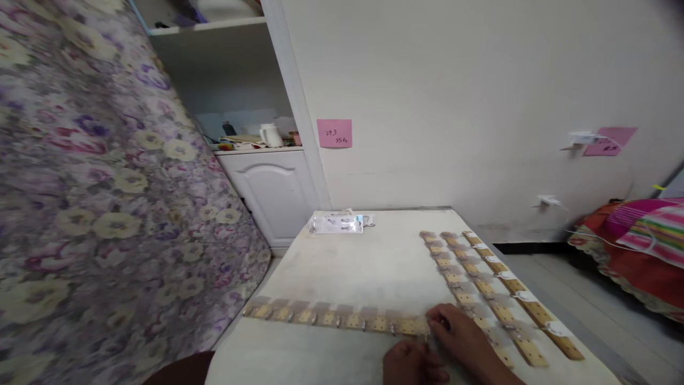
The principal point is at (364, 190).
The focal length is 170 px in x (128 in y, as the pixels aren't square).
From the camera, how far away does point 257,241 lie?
3.287ft

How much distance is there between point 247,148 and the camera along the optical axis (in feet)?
2.63

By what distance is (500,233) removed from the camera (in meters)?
1.03

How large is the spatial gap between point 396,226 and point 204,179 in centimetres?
84.9

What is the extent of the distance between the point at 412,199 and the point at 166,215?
3.302ft

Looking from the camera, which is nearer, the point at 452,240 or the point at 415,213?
the point at 452,240

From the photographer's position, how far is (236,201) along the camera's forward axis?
2.802ft

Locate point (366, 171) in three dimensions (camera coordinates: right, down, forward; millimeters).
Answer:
(9, -115, 788)

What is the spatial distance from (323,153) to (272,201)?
460 mm

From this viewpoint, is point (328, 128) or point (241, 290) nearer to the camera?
point (328, 128)

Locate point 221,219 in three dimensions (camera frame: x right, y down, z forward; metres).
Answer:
(-0.682, 0.183, 0.827)

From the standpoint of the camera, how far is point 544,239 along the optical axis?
1.05 metres

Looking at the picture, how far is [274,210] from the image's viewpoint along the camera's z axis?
3.156ft

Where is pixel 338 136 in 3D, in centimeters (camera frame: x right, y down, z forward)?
(-10.7, -29.3, 71.0)

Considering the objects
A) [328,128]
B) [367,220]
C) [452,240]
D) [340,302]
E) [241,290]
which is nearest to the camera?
[340,302]

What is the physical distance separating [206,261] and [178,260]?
0.409 ft

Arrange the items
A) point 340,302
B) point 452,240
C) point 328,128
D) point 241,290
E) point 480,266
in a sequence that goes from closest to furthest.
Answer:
point 340,302
point 480,266
point 452,240
point 328,128
point 241,290

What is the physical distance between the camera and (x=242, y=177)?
84.0cm

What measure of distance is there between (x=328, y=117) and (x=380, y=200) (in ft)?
1.76

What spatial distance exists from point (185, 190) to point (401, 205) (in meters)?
0.94

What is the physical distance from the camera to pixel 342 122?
0.68 meters

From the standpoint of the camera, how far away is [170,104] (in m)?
0.60

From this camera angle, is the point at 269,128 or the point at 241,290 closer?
the point at 269,128
